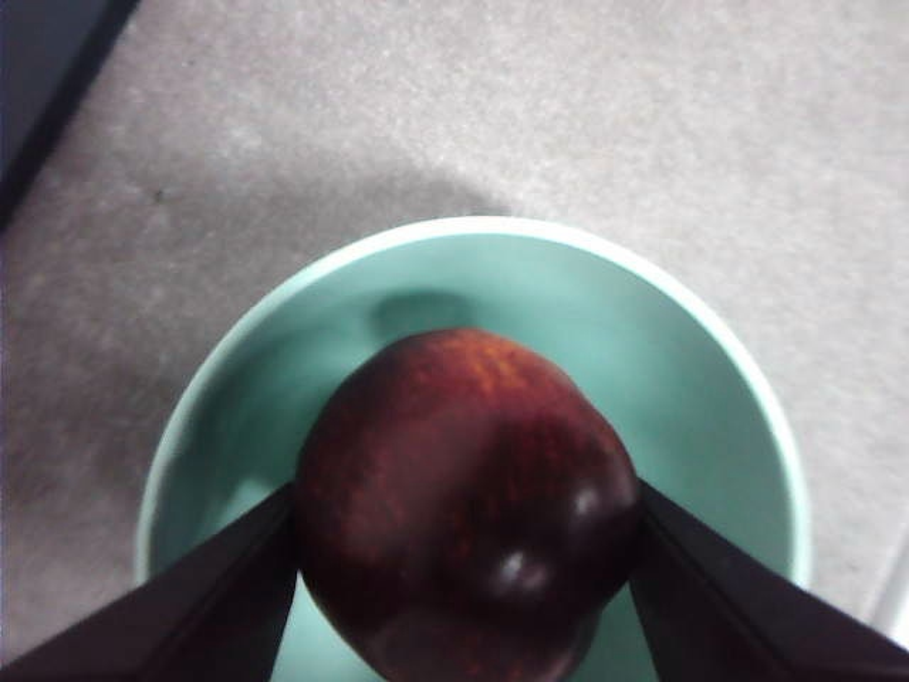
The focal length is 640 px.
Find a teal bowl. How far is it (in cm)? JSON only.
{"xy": [696, 412], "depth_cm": 13.7}
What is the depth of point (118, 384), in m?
0.16
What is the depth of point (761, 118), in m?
0.18
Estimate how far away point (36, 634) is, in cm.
15.9
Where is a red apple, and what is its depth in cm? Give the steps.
Location: (469, 493)
Edges: (296, 505), (637, 505)
Apparent size = 637 − 296 = 341 px
Real size ≈ 5.4 cm
Distance = focal length × real size ÷ apparent size = 640 × 5.4 ÷ 341 = 10.1 cm
